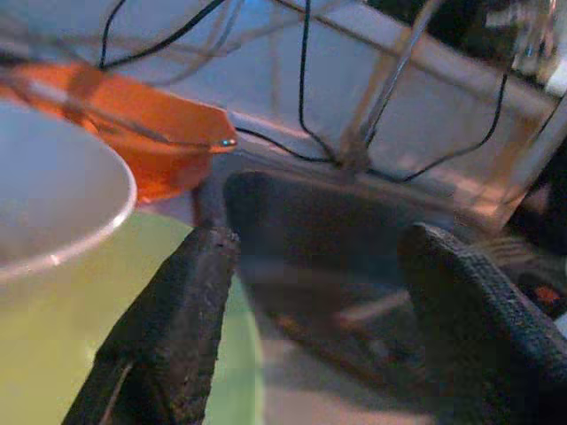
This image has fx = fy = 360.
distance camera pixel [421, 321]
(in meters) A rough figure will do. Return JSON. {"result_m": 0.09}
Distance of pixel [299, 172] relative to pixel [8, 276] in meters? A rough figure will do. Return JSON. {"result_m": 0.44}
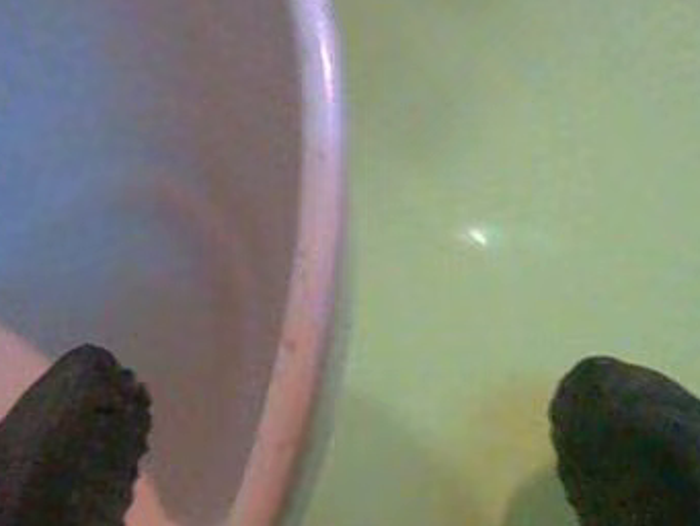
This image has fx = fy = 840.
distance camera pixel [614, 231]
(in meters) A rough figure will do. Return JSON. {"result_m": 0.13}
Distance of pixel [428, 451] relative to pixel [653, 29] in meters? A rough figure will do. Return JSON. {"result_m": 0.08}
